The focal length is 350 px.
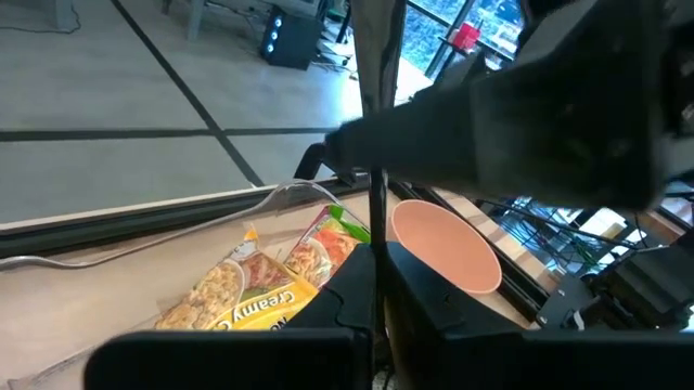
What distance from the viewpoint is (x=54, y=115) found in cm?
161.8

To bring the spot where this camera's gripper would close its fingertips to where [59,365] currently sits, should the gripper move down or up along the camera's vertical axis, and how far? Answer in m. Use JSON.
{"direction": "down", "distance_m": 0.093}

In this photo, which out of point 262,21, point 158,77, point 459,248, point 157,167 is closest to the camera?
point 459,248

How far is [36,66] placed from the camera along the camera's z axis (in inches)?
72.36

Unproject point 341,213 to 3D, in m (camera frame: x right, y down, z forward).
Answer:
(-0.008, 0.014, 0.324)

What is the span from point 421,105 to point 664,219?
1.734m

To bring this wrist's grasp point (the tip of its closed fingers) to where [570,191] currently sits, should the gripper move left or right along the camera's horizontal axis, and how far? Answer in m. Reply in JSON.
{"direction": "right", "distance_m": 0.053}

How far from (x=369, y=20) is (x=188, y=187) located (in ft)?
5.605

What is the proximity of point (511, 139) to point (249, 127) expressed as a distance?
233.9 centimetres

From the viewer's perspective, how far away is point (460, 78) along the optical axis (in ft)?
0.443

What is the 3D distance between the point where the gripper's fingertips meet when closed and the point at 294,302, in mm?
158

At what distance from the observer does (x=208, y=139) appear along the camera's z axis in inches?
78.47

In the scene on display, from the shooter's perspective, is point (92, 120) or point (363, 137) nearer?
point (363, 137)

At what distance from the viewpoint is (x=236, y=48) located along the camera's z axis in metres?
3.256

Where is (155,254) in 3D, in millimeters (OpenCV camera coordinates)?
(-182, 52, 329)

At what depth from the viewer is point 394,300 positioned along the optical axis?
85mm

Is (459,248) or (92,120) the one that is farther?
(92,120)

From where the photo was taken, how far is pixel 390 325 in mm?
89

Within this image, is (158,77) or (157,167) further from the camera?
(158,77)

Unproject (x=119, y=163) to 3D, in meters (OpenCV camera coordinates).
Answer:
(-1.028, -0.159, 1.562)

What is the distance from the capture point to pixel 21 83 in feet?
5.537

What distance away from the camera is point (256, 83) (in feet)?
9.383

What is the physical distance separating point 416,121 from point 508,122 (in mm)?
26

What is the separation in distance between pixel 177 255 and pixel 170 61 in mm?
2673

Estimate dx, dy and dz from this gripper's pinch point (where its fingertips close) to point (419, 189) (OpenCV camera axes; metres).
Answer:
(0.115, -0.036, 0.521)

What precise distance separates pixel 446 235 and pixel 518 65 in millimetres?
394

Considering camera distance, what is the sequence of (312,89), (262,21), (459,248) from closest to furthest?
1. (459,248)
2. (312,89)
3. (262,21)
